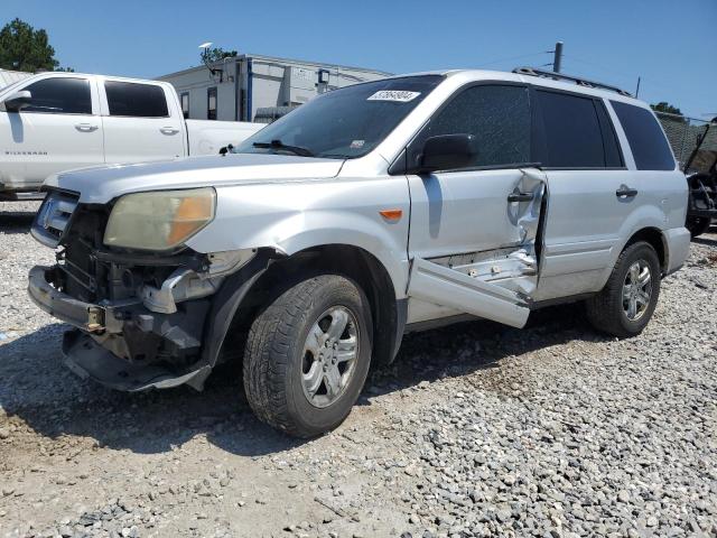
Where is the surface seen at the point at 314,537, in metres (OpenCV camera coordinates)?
(-0.17, 1.04, 2.41)

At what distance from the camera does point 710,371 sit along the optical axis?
458 cm

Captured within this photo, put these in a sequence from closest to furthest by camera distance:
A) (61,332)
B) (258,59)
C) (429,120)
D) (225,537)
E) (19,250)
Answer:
(225,537) → (429,120) → (61,332) → (19,250) → (258,59)

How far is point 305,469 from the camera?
2.86m

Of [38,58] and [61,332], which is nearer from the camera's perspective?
[61,332]

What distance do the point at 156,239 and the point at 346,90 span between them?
2086mm

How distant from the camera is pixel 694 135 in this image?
16.9 meters

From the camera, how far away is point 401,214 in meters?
3.25

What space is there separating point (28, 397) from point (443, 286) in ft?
7.77

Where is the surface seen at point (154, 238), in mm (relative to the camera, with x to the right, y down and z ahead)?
(-875, -132, 2650)

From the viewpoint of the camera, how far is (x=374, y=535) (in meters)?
2.45

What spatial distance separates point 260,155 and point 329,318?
3.50 feet

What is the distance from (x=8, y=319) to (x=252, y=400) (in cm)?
265

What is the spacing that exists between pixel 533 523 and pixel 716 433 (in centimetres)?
165

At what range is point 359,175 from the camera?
317cm

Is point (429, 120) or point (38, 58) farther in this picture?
point (38, 58)

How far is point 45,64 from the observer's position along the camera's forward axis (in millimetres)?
47375

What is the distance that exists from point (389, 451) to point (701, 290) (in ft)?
19.4

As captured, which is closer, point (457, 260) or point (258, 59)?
point (457, 260)

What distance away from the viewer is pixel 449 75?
3.79 metres

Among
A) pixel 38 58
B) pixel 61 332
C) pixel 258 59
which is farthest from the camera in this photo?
pixel 38 58

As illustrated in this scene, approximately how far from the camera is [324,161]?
10.5 feet

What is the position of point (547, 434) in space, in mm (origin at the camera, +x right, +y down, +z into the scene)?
(1031, 902, 3381)
